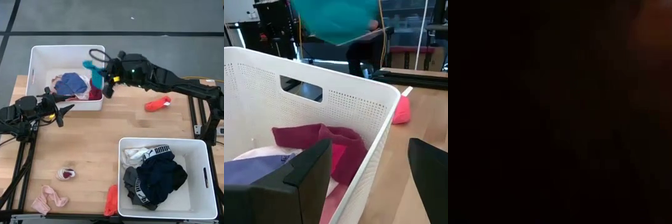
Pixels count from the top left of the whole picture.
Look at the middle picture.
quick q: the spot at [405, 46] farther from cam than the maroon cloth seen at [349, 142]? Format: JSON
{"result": true}
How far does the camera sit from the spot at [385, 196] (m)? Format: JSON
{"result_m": 0.341}
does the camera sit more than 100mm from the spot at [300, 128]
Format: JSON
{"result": true}
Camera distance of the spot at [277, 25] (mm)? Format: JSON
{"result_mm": 2800}
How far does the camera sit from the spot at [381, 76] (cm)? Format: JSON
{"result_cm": 80.9}
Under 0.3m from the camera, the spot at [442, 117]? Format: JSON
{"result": false}
